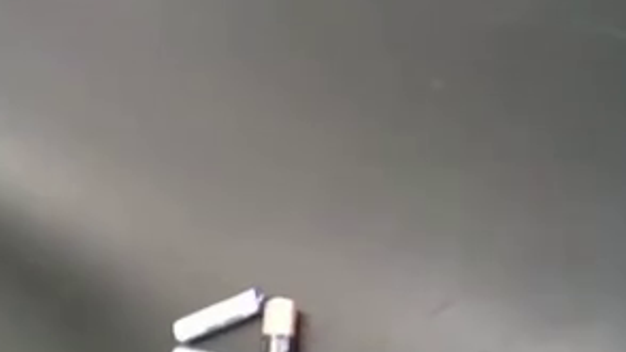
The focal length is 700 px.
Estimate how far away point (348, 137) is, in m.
0.329
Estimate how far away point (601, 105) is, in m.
0.282
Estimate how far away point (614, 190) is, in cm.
26.7
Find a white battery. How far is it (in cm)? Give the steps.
Position in the image: (224, 314)
Endpoints: (176, 334), (264, 298)
Span in pixels = √((264 − 176)² + (334 − 298)²) = 95 px
Actual span ≈ 4.5 cm
Distance from the camera = focal length × actual span ÷ span in pixels = 700 × 4.5 ÷ 95 = 33.2 cm
